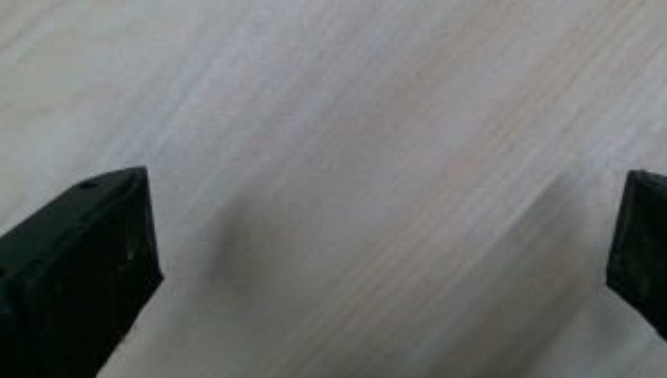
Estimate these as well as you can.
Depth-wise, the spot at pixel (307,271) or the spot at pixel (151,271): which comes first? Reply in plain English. Between the spot at pixel (307,271) and the spot at pixel (151,271), the lens is nearest to the spot at pixel (151,271).
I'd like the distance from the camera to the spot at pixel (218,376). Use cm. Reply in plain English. The distance from the camera to the spot at pixel (218,376) comes out to 11.3 cm.
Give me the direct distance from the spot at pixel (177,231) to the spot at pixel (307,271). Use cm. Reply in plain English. The distance of the spot at pixel (177,231) from the spot at pixel (307,271) is about 3.3 cm.
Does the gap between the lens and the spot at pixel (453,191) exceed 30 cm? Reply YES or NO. NO
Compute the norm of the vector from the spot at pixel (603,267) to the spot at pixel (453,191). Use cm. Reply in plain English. distance from the spot at pixel (603,267) to the spot at pixel (453,191) is roughly 3.8 cm
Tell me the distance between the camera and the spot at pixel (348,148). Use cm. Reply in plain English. The depth at the spot at pixel (348,148) is 11.4 cm.
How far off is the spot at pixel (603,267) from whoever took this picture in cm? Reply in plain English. The camera sees the spot at pixel (603,267) at a depth of 10.8 cm.
